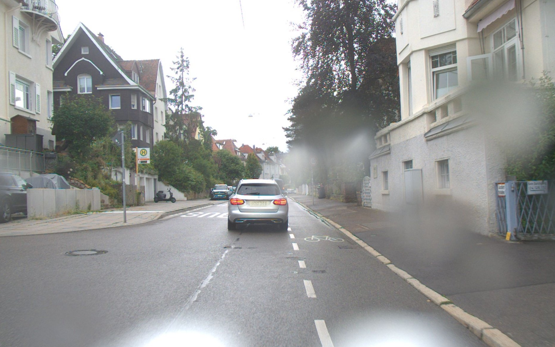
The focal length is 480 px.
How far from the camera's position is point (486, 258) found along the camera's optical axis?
24.7 feet

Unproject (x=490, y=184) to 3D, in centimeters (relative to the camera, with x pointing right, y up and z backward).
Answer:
(431, -21, -965)

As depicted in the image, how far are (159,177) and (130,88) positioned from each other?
9410 mm

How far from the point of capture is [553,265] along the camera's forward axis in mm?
6746

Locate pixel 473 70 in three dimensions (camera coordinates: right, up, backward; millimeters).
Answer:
(5420, 2729, -13204)

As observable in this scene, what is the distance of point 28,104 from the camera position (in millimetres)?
28211

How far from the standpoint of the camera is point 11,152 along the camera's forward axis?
21839 mm

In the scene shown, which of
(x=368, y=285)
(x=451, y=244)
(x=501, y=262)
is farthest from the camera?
(x=451, y=244)

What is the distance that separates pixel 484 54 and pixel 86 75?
45.7 m

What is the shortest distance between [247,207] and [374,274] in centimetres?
601

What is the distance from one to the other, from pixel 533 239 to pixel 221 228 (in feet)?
27.4

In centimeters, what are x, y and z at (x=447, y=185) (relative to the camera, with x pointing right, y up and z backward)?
(439, -31, -1234)

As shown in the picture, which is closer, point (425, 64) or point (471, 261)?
point (471, 261)

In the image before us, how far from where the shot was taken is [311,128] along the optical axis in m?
23.7

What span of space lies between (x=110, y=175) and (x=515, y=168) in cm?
2541

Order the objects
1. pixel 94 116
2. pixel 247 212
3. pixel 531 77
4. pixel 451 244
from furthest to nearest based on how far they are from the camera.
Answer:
pixel 94 116
pixel 247 212
pixel 531 77
pixel 451 244

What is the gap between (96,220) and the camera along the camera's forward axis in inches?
677

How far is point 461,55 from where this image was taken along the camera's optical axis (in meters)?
13.5

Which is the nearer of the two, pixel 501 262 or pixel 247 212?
pixel 501 262

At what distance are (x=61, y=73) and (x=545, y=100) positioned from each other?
5051 centimetres

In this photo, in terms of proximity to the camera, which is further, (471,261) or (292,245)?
(292,245)

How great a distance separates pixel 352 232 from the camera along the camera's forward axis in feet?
41.8

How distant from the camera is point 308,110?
24517 millimetres
